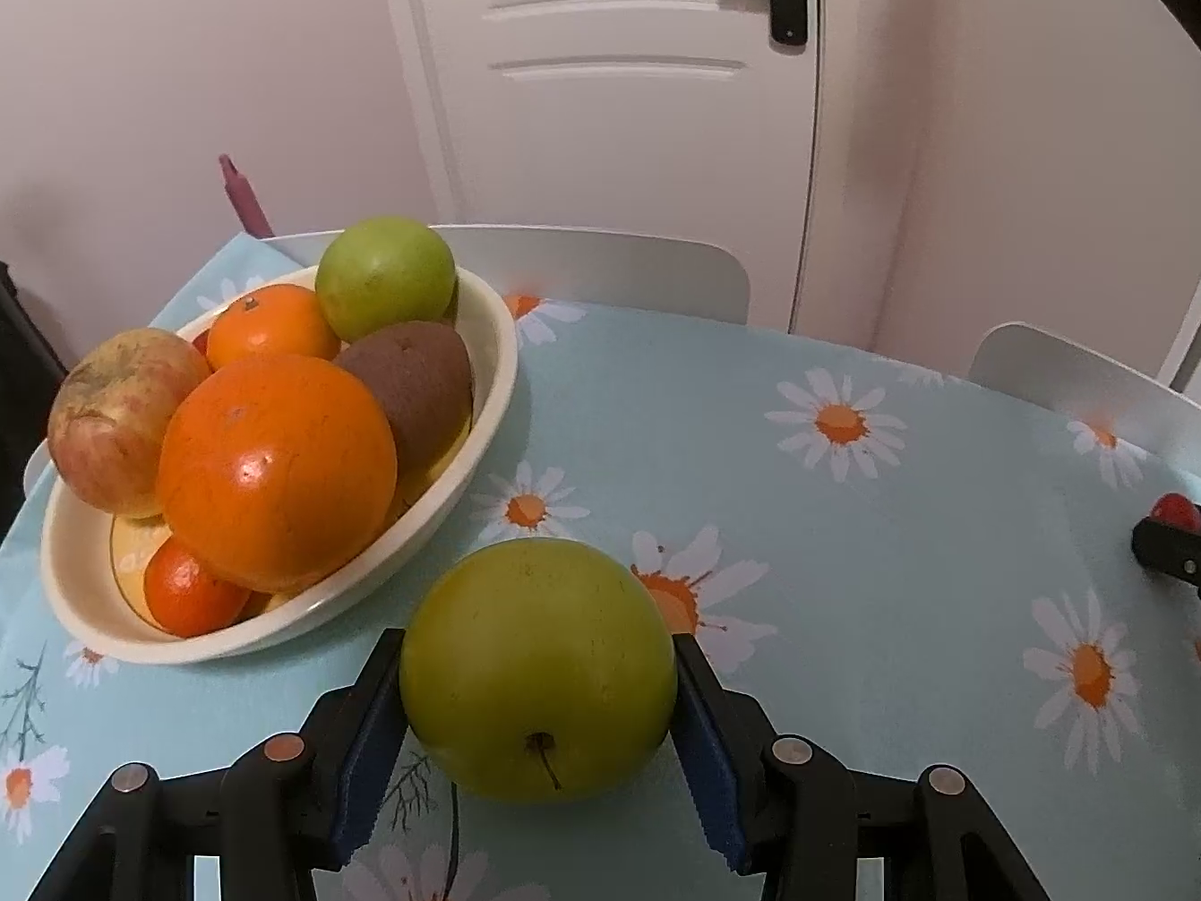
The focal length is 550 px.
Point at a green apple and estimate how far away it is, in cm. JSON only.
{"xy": [536, 656], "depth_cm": 8.7}
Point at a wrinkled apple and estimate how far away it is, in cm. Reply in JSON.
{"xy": [114, 408], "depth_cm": 13.7}
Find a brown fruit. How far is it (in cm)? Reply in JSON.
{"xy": [412, 368], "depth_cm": 15.8}
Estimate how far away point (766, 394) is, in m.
0.187
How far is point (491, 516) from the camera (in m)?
0.170
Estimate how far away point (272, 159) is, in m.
0.685
